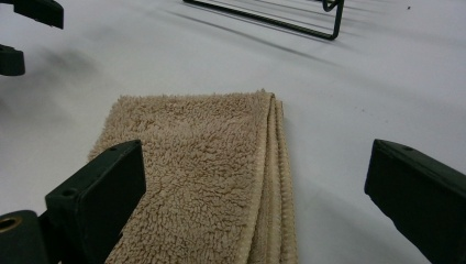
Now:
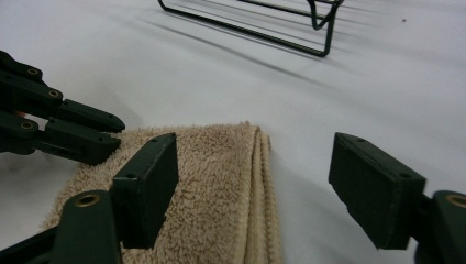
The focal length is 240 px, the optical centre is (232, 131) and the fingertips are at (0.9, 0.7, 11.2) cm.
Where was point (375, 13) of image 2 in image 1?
[381, 2]
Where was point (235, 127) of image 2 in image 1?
[252, 94]
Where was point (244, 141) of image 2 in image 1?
[260, 105]
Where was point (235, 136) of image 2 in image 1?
[253, 103]
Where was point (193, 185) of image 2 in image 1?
[215, 141]
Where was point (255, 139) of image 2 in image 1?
[270, 103]
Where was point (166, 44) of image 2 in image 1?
[186, 30]
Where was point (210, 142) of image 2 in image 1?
[230, 107]
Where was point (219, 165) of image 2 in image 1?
[238, 126]
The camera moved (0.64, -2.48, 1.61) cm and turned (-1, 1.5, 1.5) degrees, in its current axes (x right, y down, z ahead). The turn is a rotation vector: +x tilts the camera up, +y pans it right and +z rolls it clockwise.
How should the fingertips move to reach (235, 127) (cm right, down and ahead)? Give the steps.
In image 1: (252, 94)
Lens distortion: small
Corrected for the turn = (252, 94) rotated by (1, -1.5, -1.5) degrees = (245, 89)
Parallax in y = 89 − 127 = -38 px
Pixels from centre = 89 − 131 = -42 px
Depth = (focal length × move down − pixels from centre × move ahead) / parallax = (240 × (-2.48) − (-42) × 1.61) / (-38) = (-595.2 − (-67.62)) / (-38) = -527.58 / (-38) = 13.9 cm
Right of the camera = (x − centre x) × depth / focal length = (235 − 232) × 13.9 / 240 = 0.2 cm
Down from the camera = (y − centre y) × depth / focal length = (127 − 131) × 13.9 / 240 = -0.2 cm
From the fingertips = (right, down, depth) − fingertips = (0.2, -0.2, 13.9) − (0.9, 0.7, 11.2) = (-0.7, -0.9, 2.7) cm
Would closing now pinch that exact spot? no
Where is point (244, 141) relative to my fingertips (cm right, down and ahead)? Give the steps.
In image 1: (260, 105)
Lens distortion: small
Corrected for the turn = (260, 105) rotated by (1, -1.5, -1.5) degrees = (253, 100)
Parallax in y = 100 − 141 = -41 px
Pixels from centre = 100 − 131 = -31 px
Depth = (focal length × move down − pixels from centre × move ahead) / parallax = (240 × (-2.48) − (-31) × 1.61) / (-41) = (-595.2 − (-49.91)) / (-41) = -545.29 / (-41) = 13.3 cm
Right of the camera = (x − centre x) × depth / focal length = (244 − 232) × 13.3 / 240 = 0.7 cm
Down from the camera = (y − centre y) × depth / focal length = (141 − 131) × 13.3 / 240 = 0.6 cm
From the fingertips = (right, down, depth) − fingertips = (0.7, 0.6, 13.3) − (0.9, 0.7, 11.2) = (-0.2, -0.1, 2.1) cm
Would closing now pinch that exact spot? no
